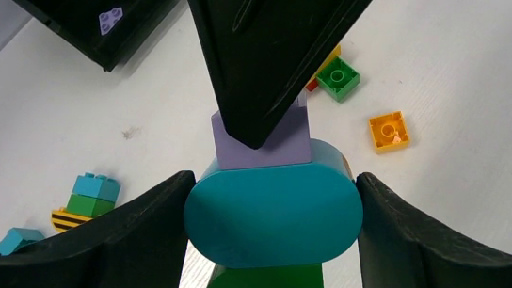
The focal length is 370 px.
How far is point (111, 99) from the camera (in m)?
0.441
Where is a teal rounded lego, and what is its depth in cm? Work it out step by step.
Location: (286, 214)
Opposite edges: (187, 228), (357, 192)
Span in pixels = √((357 - 187)² + (228 - 192)²) = 174 px
Real span ≈ 5.9 cm
Distance from the camera = focal length × real span / span in pixels = 370 × 5.9 / 174 = 12.5 cm
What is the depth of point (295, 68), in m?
0.100
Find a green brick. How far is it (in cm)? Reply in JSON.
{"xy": [337, 77], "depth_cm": 37.8}
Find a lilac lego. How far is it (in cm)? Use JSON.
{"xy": [286, 147], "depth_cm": 11.9}
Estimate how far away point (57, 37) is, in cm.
49.2
